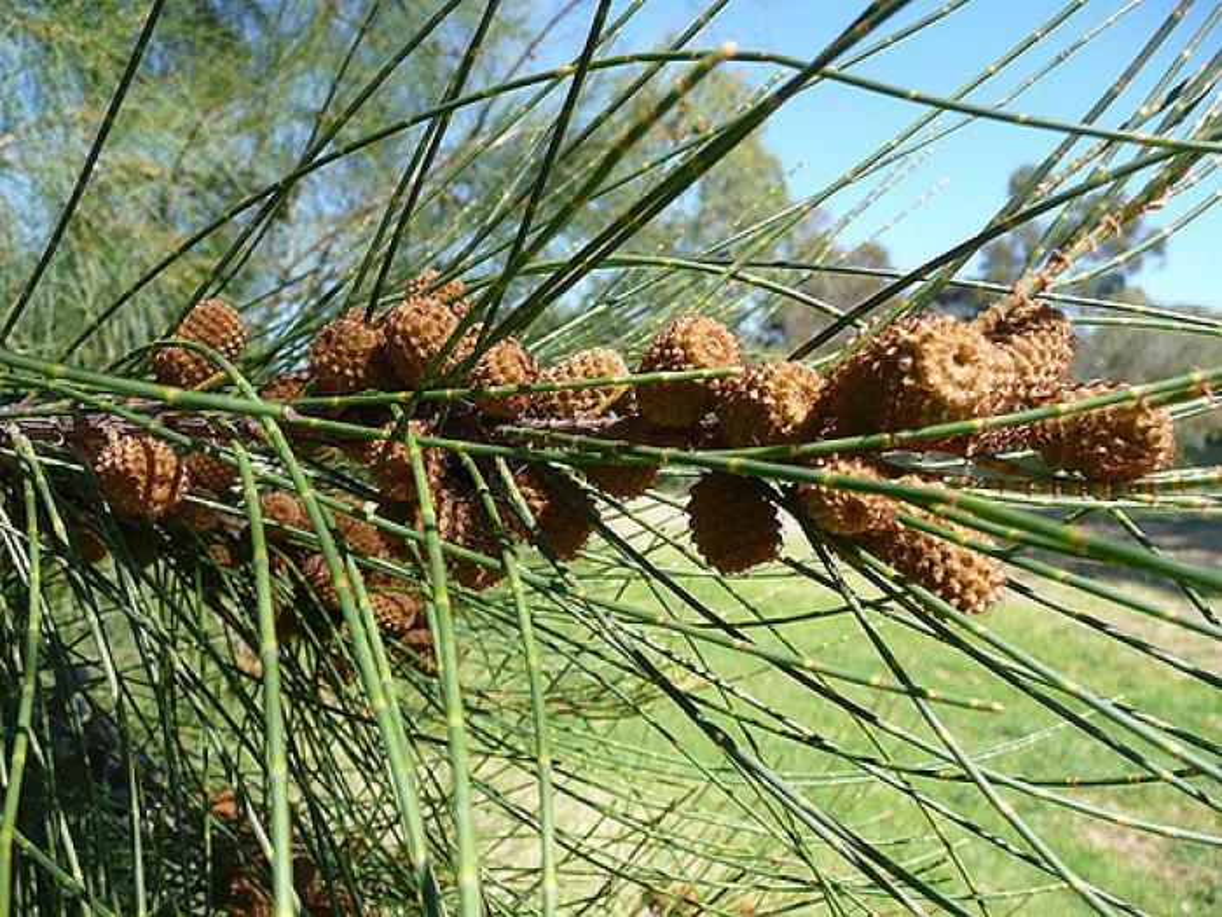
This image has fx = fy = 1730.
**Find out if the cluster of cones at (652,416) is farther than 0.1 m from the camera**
Yes

